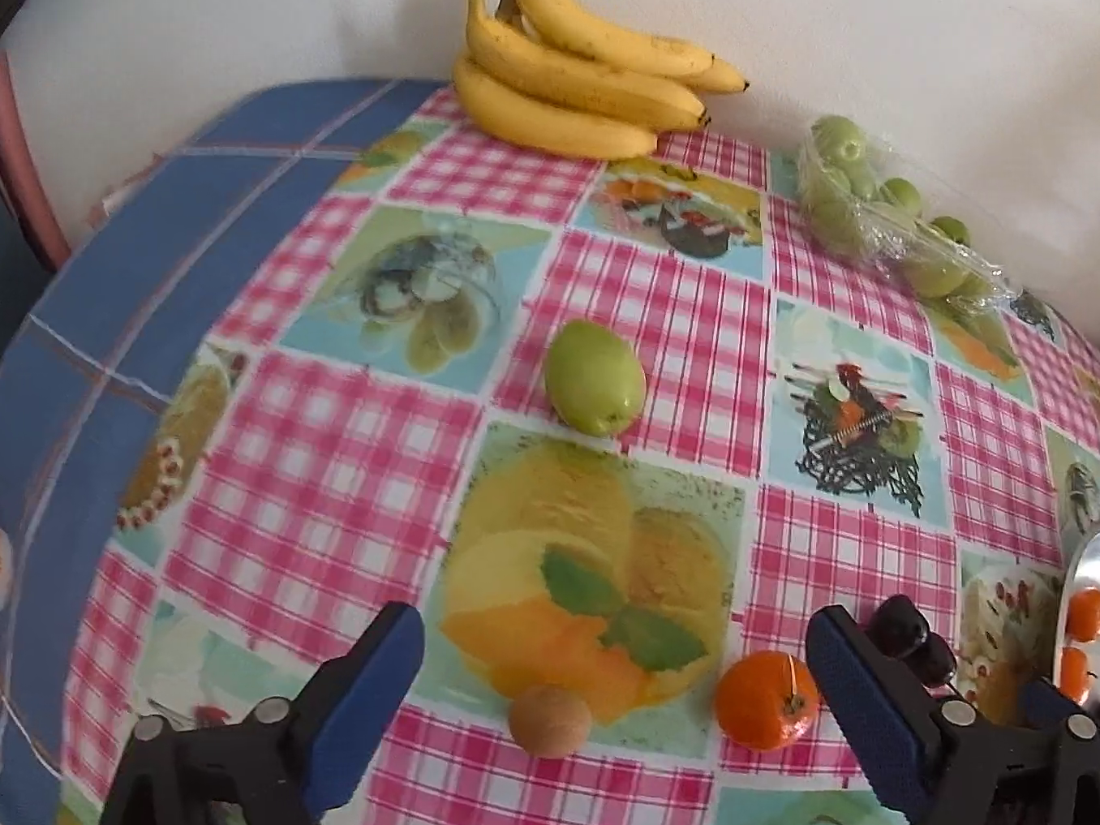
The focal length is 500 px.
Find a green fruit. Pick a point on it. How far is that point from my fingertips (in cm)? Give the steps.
Where the fingertips would meet: at (609, 594), depth ≈ 13.1 cm
Green fruit: at (595, 378), depth ≈ 18.7 cm
Ahead = object depth - fingertip depth = 18.7 - 13.1 = 5.6 cm
Right of the fingertips ≈ -0.6 cm
Down from the fingertips ≈ -6.7 cm
Straight-line distance = √(ahead² + right² + down²) = √(5.6² + (-0.6)² + (-6.7)²) = 8.8 cm
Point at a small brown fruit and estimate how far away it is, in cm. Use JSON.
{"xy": [550, 719], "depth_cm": 14.3}
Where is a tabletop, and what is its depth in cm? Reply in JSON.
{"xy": [343, 445], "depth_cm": 19.2}
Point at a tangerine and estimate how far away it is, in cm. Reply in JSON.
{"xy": [766, 698], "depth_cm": 14.7}
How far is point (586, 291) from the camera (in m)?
0.248
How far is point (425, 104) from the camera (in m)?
0.326
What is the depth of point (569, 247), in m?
0.259
